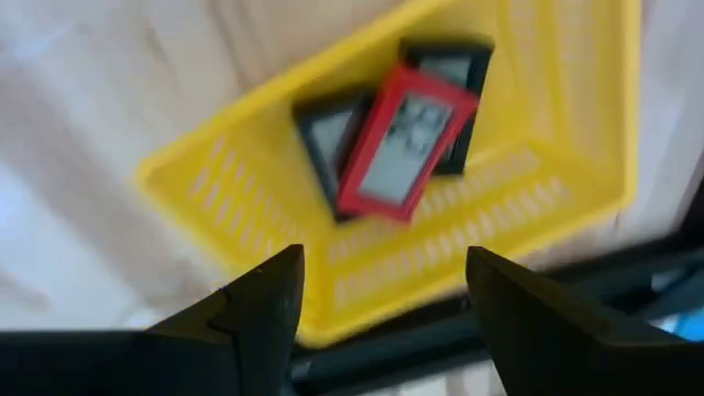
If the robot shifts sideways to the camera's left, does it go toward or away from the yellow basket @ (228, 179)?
Toward.

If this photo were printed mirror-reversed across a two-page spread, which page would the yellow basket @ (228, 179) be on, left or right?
Right.

